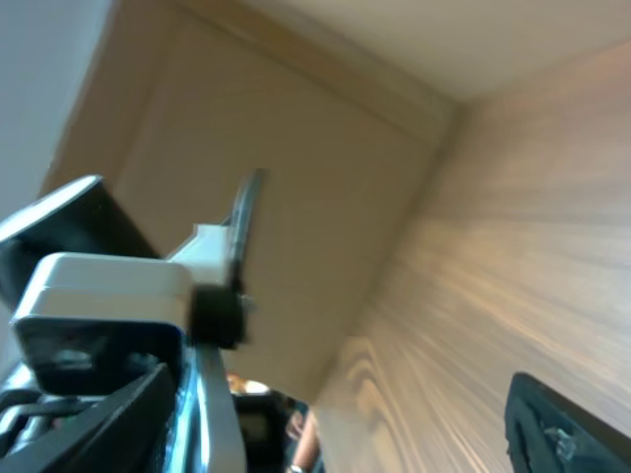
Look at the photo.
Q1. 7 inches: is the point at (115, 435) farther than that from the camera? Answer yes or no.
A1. No.

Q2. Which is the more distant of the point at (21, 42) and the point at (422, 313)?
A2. The point at (21, 42).

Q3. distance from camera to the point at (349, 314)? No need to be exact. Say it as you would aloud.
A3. Thirty-nine inches.

